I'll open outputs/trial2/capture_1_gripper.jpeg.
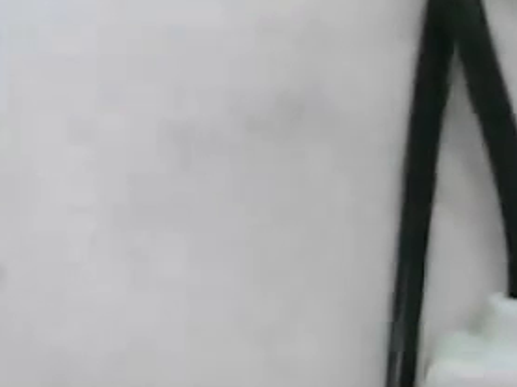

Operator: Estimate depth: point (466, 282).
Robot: 13.4 cm
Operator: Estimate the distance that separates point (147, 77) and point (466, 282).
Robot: 6.1 cm
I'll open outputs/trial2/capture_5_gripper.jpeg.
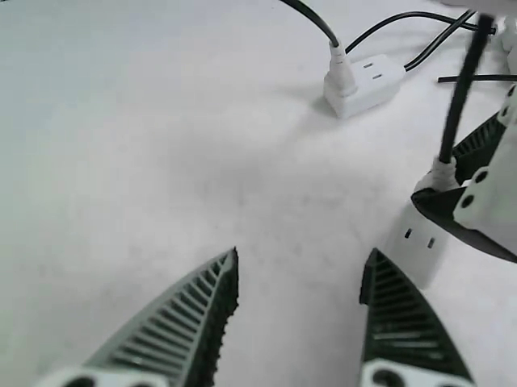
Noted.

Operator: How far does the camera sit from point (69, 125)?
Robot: 29.3 cm
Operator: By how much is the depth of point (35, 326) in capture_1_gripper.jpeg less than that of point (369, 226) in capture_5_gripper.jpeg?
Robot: 7.0 cm
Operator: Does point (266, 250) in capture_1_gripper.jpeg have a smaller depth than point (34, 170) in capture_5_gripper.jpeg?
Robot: Yep
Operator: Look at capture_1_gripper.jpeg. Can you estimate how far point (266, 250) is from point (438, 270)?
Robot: 2.9 cm
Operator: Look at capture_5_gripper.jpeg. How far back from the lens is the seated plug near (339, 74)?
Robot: 23.7 cm
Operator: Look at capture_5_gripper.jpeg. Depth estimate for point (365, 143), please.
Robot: 25.0 cm
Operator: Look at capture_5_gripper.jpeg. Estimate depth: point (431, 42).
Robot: 28.9 cm
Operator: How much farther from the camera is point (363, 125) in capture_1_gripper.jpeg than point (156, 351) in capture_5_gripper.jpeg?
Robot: 5.0 cm
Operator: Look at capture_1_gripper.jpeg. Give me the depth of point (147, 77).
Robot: 14.0 cm
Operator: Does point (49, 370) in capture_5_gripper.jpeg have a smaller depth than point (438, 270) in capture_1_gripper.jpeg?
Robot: Nope
